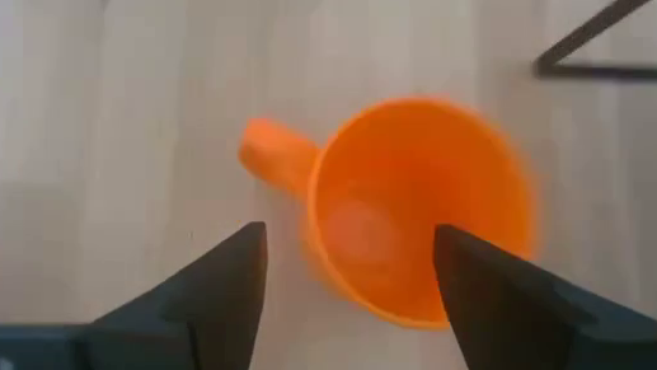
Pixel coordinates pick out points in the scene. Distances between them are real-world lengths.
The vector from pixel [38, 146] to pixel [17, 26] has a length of 7.3 cm.
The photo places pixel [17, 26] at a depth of 22.1 cm.
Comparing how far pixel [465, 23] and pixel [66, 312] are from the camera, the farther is pixel [465, 23].
